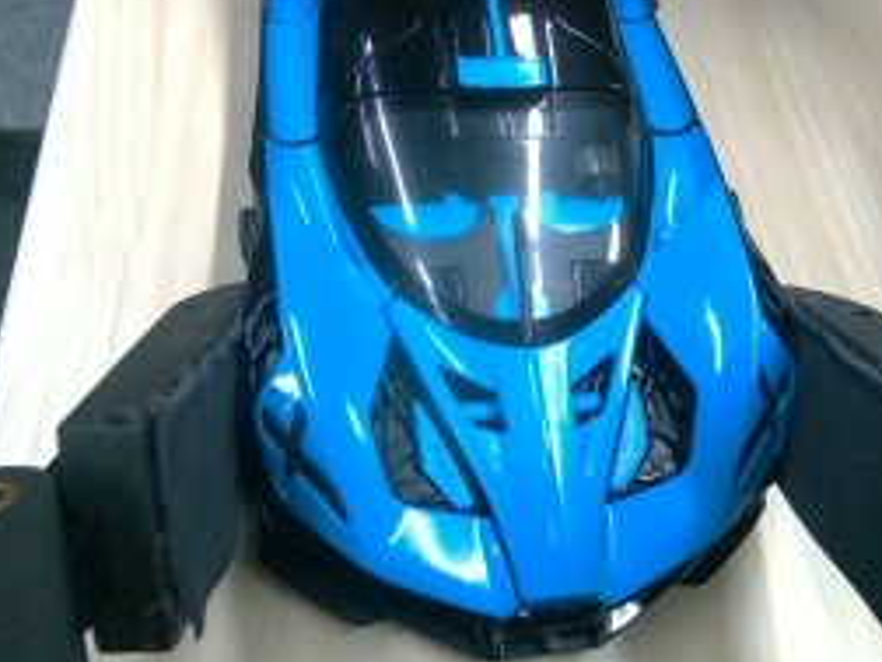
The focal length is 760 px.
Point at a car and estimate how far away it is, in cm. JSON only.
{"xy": [523, 373], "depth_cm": 7.7}
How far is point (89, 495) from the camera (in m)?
0.063
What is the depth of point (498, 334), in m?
0.078
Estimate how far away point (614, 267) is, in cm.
8.2
